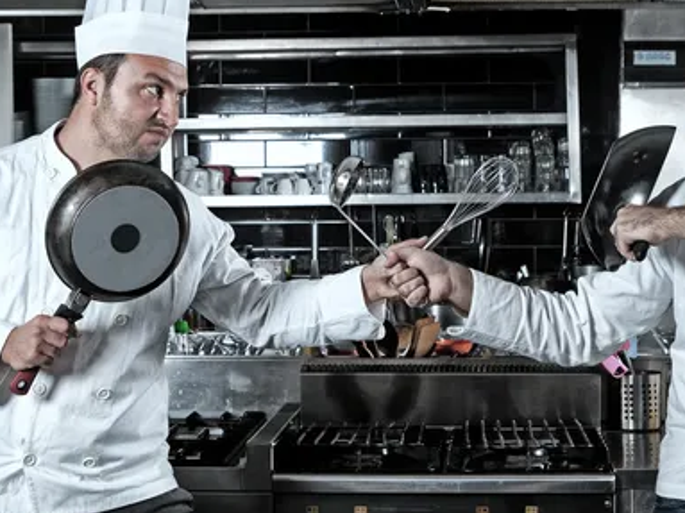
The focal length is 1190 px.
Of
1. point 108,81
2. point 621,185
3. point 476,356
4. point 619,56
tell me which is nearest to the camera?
point 108,81

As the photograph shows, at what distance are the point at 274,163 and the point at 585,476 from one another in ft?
8.18

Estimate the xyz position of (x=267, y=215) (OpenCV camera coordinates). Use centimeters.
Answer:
(-31, -17, 489)

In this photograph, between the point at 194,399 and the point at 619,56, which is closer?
the point at 194,399

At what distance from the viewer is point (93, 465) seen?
203 centimetres

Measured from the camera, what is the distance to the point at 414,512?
278 cm

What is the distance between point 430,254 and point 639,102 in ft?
7.38

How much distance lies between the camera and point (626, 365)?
3.20 meters

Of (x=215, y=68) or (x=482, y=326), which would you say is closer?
(x=482, y=326)

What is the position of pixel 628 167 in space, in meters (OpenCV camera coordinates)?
(0.63, -0.20, 2.58)

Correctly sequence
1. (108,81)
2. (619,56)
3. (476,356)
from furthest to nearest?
(619,56)
(476,356)
(108,81)

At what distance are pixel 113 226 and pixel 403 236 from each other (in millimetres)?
2830

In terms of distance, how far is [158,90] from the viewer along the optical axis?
210 centimetres

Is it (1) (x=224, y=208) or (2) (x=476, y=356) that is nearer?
(2) (x=476, y=356)

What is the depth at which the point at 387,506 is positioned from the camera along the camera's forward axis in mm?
2780

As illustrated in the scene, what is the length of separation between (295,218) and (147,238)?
2870 mm

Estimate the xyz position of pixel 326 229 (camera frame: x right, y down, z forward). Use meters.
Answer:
(-0.07, -0.11, 4.89)

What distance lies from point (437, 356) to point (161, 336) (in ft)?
4.68

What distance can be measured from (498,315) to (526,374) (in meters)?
1.00

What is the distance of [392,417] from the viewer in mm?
3222

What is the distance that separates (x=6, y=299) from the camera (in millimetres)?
2058

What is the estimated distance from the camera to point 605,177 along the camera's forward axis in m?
2.56

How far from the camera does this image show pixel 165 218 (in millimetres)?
2031
